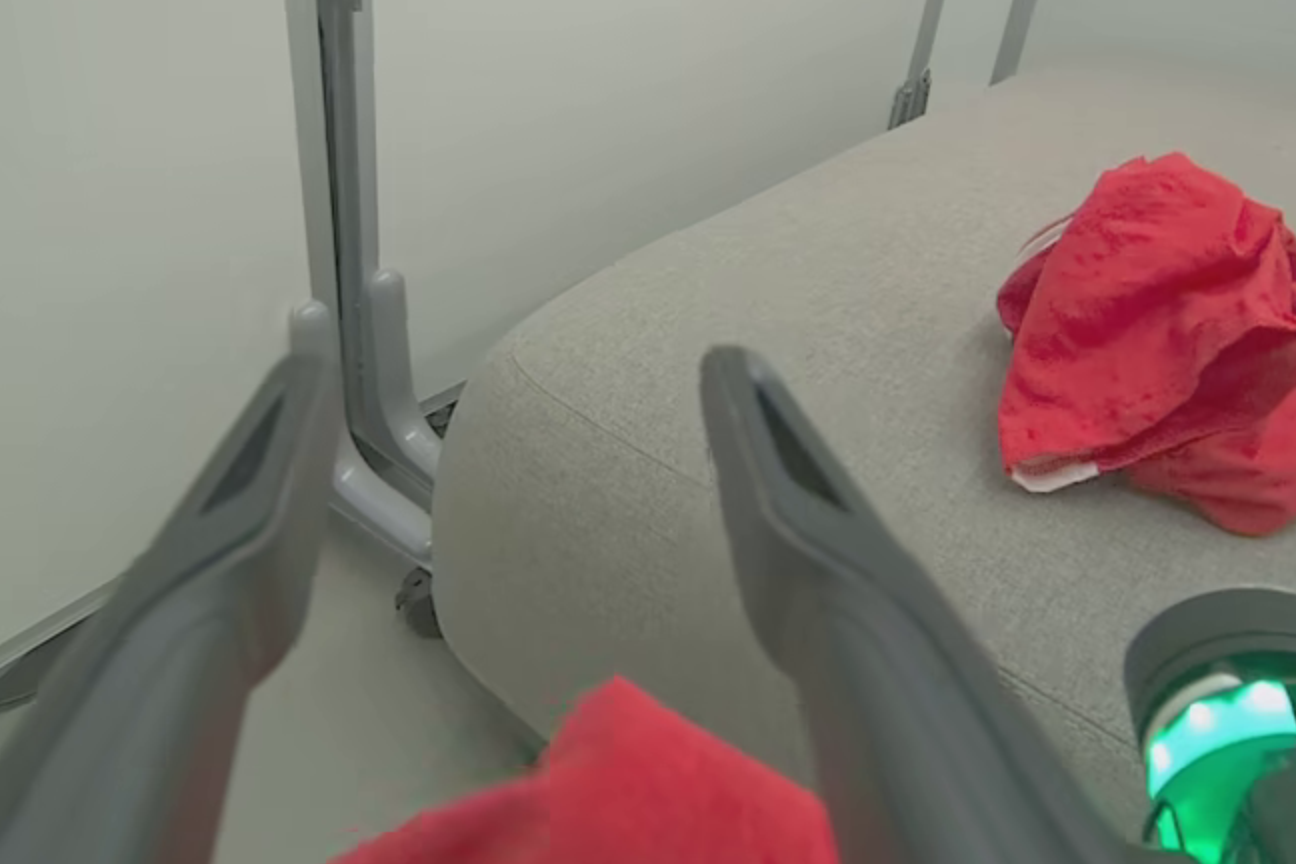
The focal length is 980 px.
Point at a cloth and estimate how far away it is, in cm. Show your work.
Location: (1213, 363)
Edge pixels: (1124, 470), (1281, 219)
Size in the image = sqrt((1281 - 1124)**2 + (470 - 219)**2) = 296 px
Real size ~ 13.1 cm
Depth = focal length * real size / size in the image = 980 * 13.1 / 296 = 43.4 cm
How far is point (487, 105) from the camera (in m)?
0.87
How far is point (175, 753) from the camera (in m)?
0.07
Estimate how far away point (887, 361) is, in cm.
52.8
